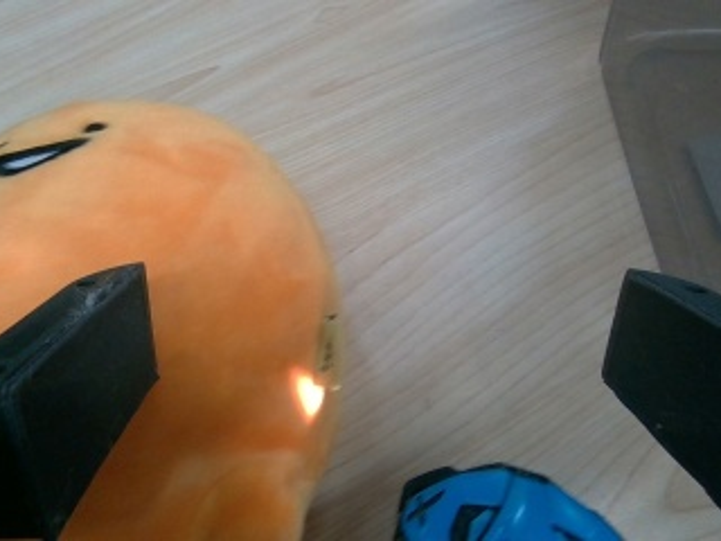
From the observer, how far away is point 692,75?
0.23m

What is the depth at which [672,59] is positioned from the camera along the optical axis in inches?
9.49

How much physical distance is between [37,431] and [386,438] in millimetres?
126

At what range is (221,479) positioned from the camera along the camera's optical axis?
0.304ft

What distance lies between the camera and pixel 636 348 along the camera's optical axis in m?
0.08

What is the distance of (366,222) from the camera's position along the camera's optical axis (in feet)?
0.69

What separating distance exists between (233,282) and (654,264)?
0.16m

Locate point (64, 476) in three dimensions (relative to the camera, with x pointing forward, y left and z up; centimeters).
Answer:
(6.2, 3.9, -2.7)

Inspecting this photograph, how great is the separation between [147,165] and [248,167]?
0.079 feet

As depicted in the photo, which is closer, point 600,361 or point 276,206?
point 276,206

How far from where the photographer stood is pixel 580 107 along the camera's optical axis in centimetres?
23.2

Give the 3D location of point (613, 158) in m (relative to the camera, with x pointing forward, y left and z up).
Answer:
(0.215, -0.108, 0.048)

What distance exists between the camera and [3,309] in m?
0.08

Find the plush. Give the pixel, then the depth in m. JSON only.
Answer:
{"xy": [208, 269], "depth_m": 0.109}

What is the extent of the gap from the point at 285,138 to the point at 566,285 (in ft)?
0.47

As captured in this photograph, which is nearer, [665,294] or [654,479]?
[665,294]

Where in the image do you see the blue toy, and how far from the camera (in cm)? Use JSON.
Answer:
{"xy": [499, 508], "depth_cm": 13.7}

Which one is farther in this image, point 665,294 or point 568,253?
point 568,253

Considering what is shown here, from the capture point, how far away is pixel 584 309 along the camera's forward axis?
7.21 inches
